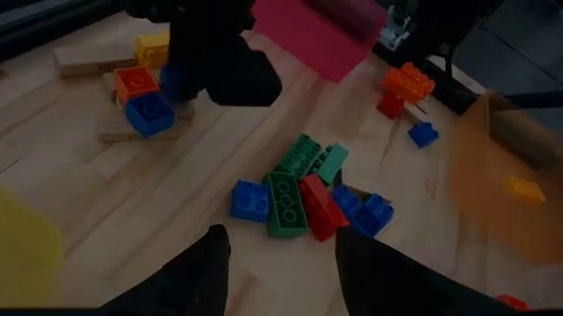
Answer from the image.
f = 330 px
the blue studded plastic brick at (249, 203) width, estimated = 35mm.
the blue studded plastic brick at (249, 203) camera range = 310mm.
the tan wooden block at (93, 59) observed depth = 337mm.
the tan wooden block at (93, 59) max extent = 78mm.
